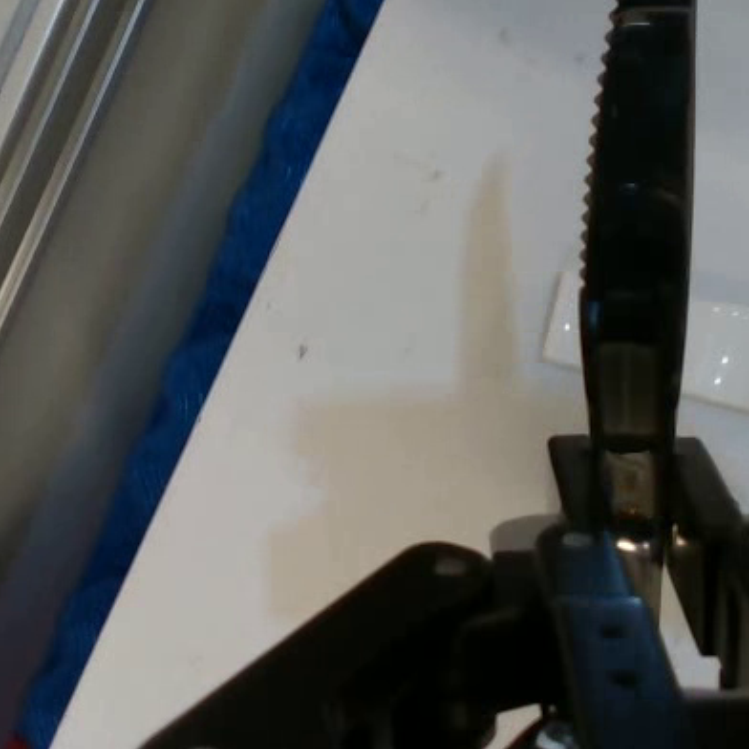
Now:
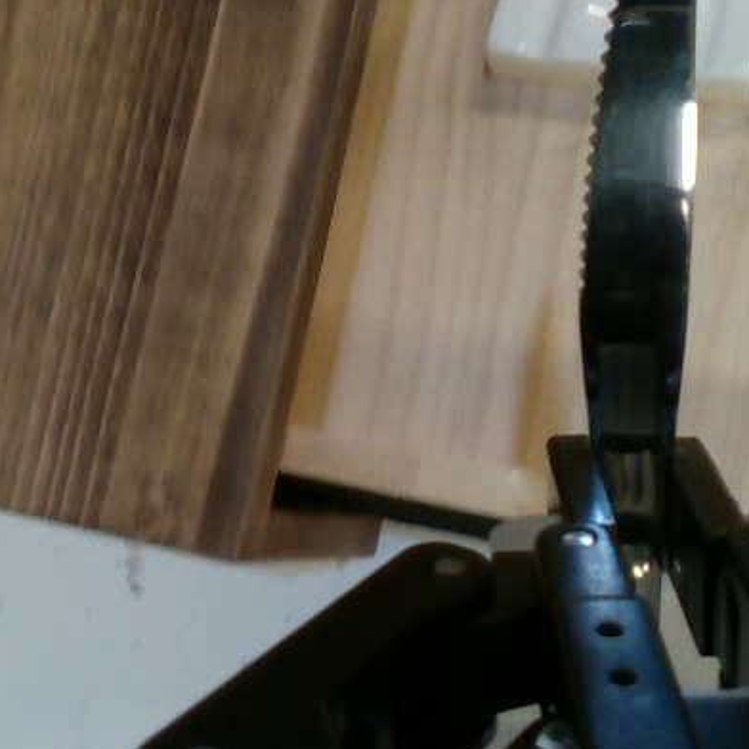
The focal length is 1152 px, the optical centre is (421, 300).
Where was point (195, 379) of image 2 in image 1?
out of view
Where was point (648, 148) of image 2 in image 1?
moved
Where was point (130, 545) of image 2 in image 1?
out of view
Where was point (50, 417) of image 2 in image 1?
out of view
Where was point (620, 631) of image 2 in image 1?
on the gripper
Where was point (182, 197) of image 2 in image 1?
out of view
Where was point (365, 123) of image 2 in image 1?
out of view
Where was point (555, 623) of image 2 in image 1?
on the gripper
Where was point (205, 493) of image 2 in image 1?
out of view
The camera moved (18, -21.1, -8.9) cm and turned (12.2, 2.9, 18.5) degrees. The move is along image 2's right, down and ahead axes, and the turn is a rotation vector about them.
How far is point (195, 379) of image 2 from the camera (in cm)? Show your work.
Same point in image 1: out of view, so can't triangulate
Depth ~ 36.9 cm
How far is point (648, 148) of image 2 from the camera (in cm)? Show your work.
Same point in image 1: it moved, so can't triangulate
Depth ~ 15.9 cm
